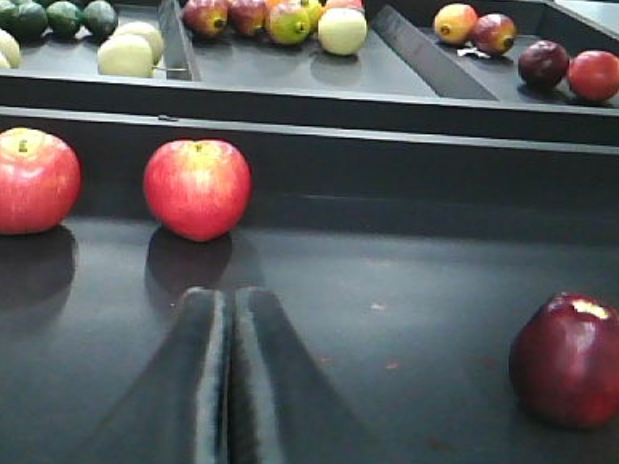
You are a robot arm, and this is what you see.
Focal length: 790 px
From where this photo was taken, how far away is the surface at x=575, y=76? approx. 1240 mm
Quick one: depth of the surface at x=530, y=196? approx. 892 mm
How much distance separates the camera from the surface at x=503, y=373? approx. 622 mm
